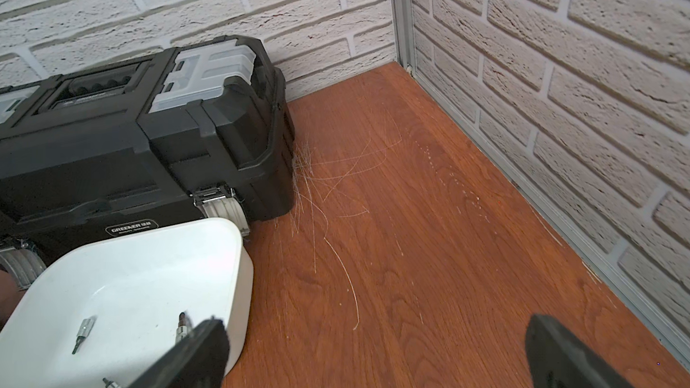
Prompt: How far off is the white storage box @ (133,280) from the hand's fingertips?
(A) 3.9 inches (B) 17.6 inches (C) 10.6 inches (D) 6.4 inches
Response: B

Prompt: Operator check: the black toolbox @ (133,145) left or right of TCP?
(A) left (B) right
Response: A

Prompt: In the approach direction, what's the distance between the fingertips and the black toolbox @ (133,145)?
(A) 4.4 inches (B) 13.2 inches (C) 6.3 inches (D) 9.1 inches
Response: D

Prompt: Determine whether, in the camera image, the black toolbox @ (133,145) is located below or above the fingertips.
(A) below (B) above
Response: B

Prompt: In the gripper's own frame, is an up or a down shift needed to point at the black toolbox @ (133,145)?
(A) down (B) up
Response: A

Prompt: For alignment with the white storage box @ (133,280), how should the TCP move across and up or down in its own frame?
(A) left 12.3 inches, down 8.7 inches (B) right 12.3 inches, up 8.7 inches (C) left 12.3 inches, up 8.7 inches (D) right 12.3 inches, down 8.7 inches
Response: A

